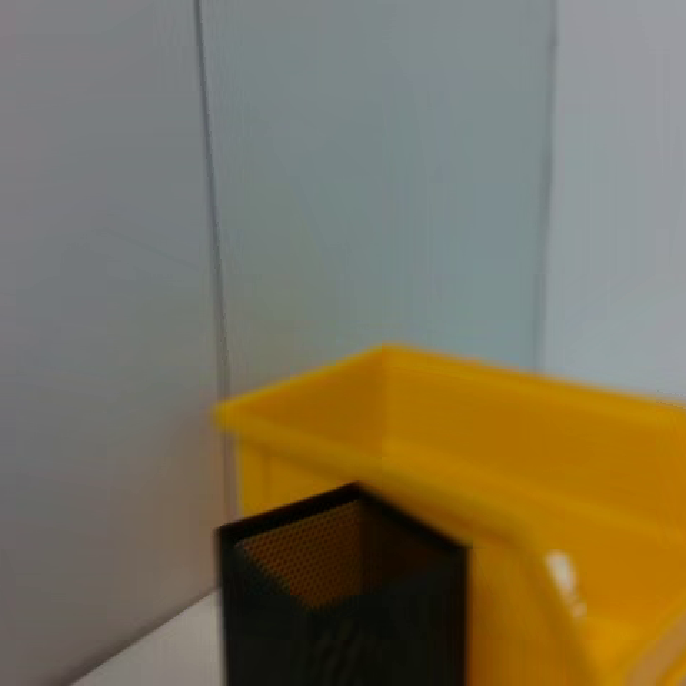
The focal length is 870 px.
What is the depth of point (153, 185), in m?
0.424
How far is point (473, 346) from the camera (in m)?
0.702
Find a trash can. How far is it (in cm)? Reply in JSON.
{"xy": [355, 622], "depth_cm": 30.2}
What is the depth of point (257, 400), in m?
0.461
